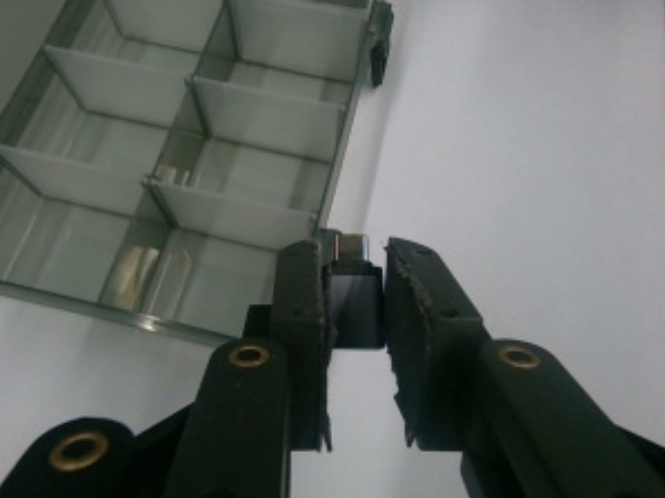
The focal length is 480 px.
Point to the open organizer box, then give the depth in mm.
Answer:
[176, 170], 200 mm

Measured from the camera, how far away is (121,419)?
0.18 metres

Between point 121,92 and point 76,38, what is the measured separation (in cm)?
3.6

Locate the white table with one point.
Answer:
[532, 150]

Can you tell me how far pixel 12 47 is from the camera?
9.38 inches

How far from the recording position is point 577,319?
0.21 m

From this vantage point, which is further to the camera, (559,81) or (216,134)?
(559,81)

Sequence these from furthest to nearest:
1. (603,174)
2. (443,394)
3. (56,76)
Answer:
(603,174) → (56,76) → (443,394)

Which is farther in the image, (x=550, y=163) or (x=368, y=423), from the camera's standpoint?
(x=550, y=163)

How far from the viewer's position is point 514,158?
23.8 centimetres

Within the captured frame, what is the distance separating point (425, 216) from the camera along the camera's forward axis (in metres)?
0.22

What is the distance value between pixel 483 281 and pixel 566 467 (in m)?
0.17

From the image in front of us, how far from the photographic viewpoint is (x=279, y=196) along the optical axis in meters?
0.22

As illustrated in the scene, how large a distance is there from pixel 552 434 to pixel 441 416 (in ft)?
0.07

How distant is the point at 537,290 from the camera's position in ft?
0.70

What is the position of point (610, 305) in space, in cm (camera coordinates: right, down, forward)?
(12.1, 2.5, 21.5)

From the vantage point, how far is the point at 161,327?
157 mm

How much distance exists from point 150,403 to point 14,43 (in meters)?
0.20

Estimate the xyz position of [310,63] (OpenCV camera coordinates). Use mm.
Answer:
(-11, -92, 238)
